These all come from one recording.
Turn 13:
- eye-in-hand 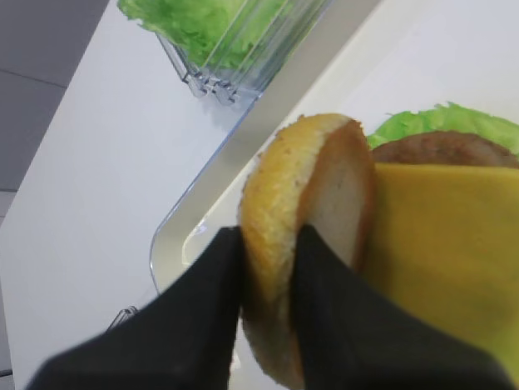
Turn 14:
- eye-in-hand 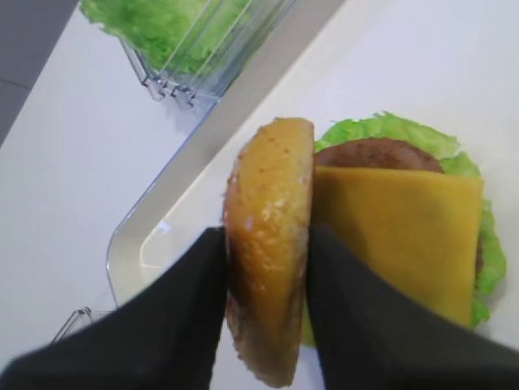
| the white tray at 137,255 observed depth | 35.4 cm |
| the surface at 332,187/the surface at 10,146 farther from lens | The surface at 10,146 |
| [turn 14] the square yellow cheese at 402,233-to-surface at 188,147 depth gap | 13.6 cm |
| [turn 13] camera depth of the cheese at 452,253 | 15.4 cm |
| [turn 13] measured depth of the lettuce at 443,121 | 18.3 cm |
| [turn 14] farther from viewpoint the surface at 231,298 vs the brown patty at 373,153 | The brown patty at 373,153 |
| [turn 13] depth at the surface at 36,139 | 101.3 cm |
